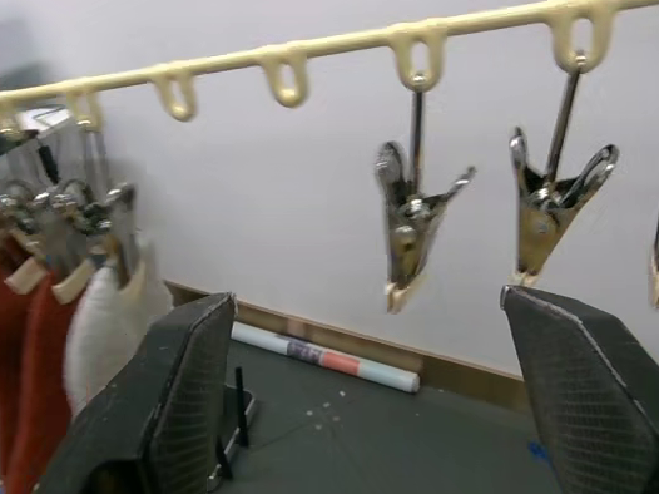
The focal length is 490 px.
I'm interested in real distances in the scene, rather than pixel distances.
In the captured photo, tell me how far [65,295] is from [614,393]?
0.205 meters

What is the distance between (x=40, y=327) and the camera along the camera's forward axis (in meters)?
0.210

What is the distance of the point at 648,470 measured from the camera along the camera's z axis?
0.061m

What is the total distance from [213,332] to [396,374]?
115.1cm

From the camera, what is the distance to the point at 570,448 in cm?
7.7

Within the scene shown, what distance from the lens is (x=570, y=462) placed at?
0.253 feet

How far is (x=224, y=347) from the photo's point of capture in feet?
0.311

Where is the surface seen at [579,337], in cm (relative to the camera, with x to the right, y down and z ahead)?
(3.9, 1.4, 7.7)

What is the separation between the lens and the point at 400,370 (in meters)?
1.200

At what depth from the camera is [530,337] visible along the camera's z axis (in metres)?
0.096

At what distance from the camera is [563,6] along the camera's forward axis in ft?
0.512

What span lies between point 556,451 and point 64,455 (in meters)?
0.075

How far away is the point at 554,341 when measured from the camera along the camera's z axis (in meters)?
0.085

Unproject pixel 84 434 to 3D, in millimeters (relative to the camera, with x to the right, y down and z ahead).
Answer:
(-31, 24, 61)

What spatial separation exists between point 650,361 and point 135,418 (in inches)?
2.81

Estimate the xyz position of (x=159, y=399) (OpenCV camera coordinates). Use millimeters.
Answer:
(-23, 20, 65)
